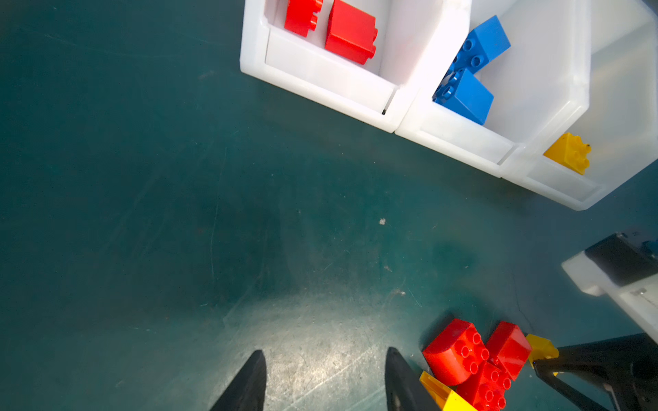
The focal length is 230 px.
Q1. If the red lego seen at [350, 30] were pushed toward the left edge of the photo, would it get horizontally farther from the blue lego seen at [462, 95]?
A. no
B. yes
A1. B

Q2. If something is placed just right of the red lego seen at [350, 30] in the picture, is it on the side of the red lego seen at [350, 30] that faces the blue lego seen at [462, 95]?
A. no
B. yes
A2. B

